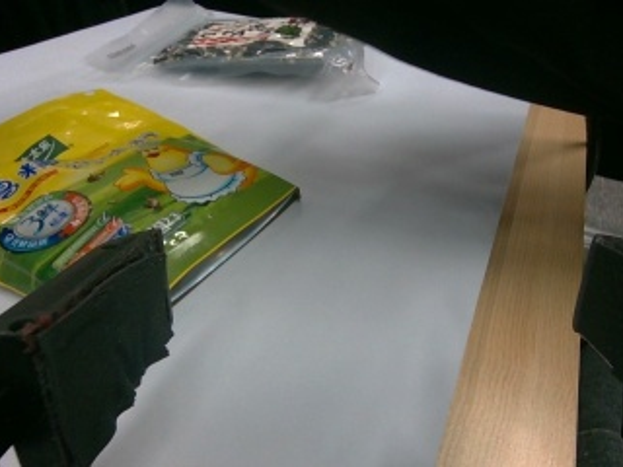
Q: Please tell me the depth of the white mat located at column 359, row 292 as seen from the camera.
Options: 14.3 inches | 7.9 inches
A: 7.9 inches
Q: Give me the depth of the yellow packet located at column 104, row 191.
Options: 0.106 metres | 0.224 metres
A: 0.224 metres
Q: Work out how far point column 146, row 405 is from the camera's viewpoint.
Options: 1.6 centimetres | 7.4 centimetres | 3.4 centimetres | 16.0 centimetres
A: 16.0 centimetres
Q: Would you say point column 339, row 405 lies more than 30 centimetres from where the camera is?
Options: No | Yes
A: No
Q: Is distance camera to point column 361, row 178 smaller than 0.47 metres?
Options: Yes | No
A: Yes
